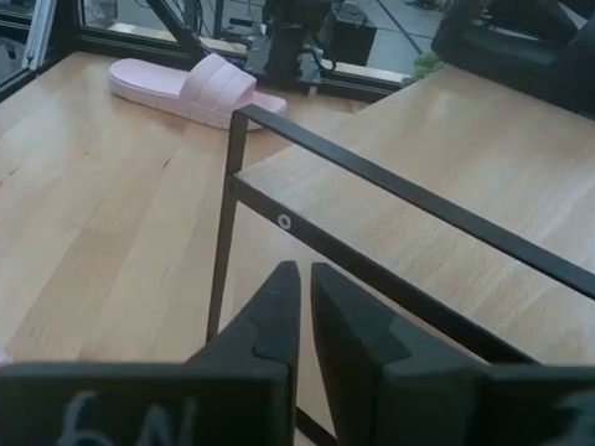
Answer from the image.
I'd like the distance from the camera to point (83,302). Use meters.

0.283m

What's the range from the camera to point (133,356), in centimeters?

26.1cm

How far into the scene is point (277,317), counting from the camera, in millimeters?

75mm

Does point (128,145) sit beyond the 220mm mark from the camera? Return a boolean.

True

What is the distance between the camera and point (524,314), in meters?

0.158m

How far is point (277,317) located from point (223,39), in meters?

0.830m

